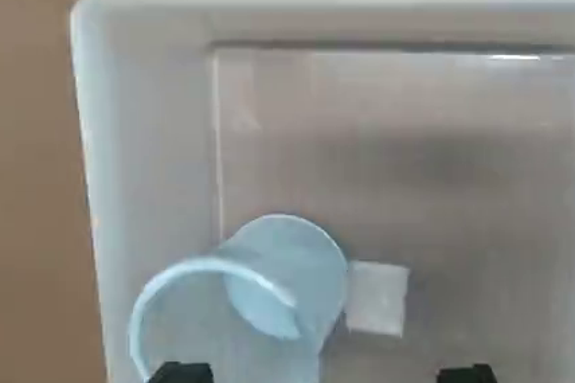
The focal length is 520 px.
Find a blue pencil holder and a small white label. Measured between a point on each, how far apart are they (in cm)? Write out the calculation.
Blue pencil holder: at (253, 328), depth: about 33.8 cm
Small white label: at (375, 299), depth: about 32.1 cm
Difference in the image plane: about 8.2 cm
Depth difference = 33.8 - 32.1 = 1.7 cm
Total distance = sqrt(difference in the image plane^2 + depth difference^2) = sqrt(8.2^2 + 1.7^2) = 8.4 cm
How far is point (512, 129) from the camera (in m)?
0.286
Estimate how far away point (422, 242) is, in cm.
30.8
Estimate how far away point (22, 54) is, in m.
0.322
